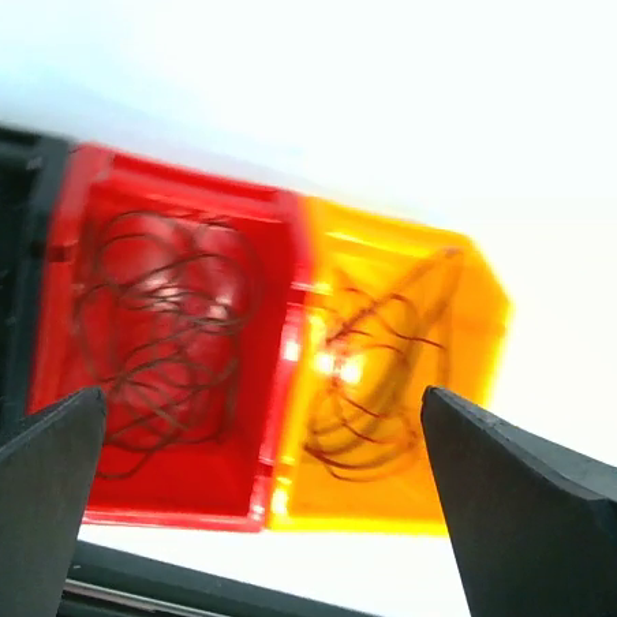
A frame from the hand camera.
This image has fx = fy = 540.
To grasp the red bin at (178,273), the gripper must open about 11.9 cm.
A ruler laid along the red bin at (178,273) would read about 17.6 cm.
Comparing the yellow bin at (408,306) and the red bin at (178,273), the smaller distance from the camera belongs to the red bin.
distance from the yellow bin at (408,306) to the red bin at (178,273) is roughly 15.2 cm
